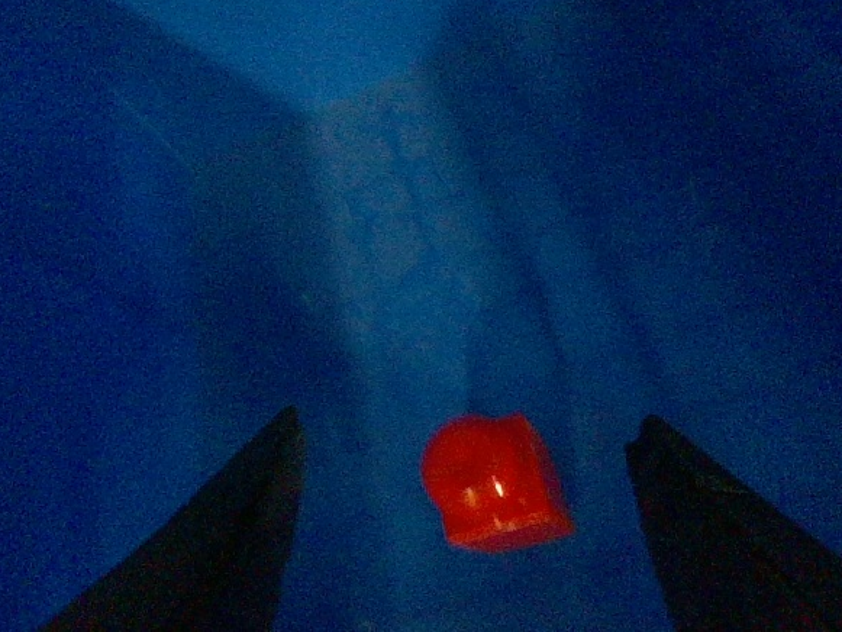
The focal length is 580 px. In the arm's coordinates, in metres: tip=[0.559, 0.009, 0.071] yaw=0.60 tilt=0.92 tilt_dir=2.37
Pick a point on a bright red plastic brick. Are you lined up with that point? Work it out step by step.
Bright red plastic brick: pixel (493, 481)
Spot straight below the gripper: (506, 462)
Offset right in the picture ≈ -0.004 m
Offset up in the picture ≈ -0.006 m
Picture right, in the arm's axes = (cos(yaw), sin(yaw)) = (cos(0.60), sin(0.60)) = (0.825, 0.565)
Picture up, in the arm's axes = (-sin(yaw), cos(yaw)) = (-0.565, 0.825)
Move = offset right × picture right + offset up × picture up = -0.004 × (0.825, 0.565) + (-0.006) × (-0.565, 0.825) = (0.000, -0.007) m
Goal = tip + move = (0.559, 0.009) + (0.000, -0.007) = (0.559, 0.002) m
Distance to move = √(0.000² + (-0.007)²) = 0.007 m
Lined up (within 0.02 m)? 0.007 < 0.02, so yes
